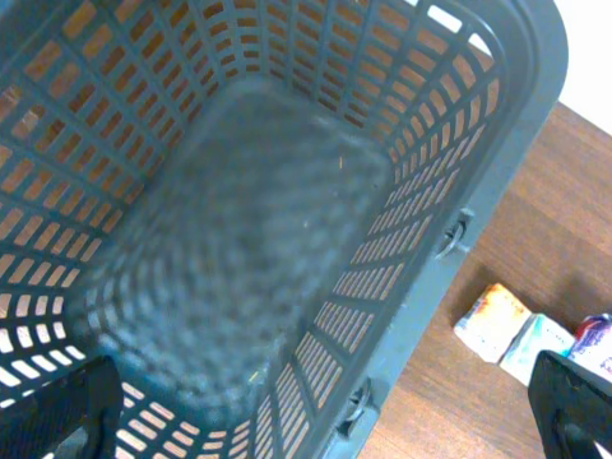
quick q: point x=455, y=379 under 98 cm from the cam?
yep

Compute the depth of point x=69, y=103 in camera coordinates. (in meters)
0.313 m

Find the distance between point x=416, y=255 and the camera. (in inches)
9.2 in

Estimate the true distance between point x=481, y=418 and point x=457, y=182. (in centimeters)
34.5 cm

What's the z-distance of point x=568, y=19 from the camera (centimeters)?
44.4 cm

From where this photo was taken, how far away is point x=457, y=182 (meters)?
0.249 m

